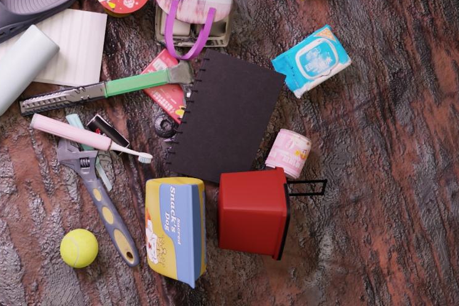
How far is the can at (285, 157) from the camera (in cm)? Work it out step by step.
Edge pixels: (304, 136), (286, 177)
Physical span across the line of sight ~ 8.4 cm
Span in the image = sqrt((304 - 286)**2 + (177 - 136)**2) = 45 px
Focal length ~ 560 px
Distance from the camera = focal length * physical span / span in the image = 560 * 8.4 / 45 = 104.5 cm
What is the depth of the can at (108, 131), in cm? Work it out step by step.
Edge pixels: (86, 124), (131, 146)
Physical span across the line of sight ~ 9.0 cm
Span in the image = sqrt((131 - 86)**2 + (146 - 124)**2) = 50 px
Distance from the camera = focal length * physical span / span in the image = 560 * 9.0 / 50 = 100.8 cm
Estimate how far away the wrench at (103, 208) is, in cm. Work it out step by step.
Edge pixels: (58, 141), (139, 263)
Physical span across the line of sight ~ 26.4 cm
Span in the image = sqrt((139 - 58)**2 + (263 - 141)**2) = 146 px
Distance from the camera = focal length * physical span / span in the image = 560 * 26.4 / 146 = 101.3 cm
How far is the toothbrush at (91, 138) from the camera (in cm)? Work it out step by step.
Edge pixels: (31, 120), (151, 158)
Physical span across the line of sight ~ 22.3 cm
Span in the image = sqrt((151 - 31)**2 + (158 - 120)**2) = 126 px
Distance from the camera = focal length * physical span / span in the image = 560 * 22.3 / 126 = 99.1 cm
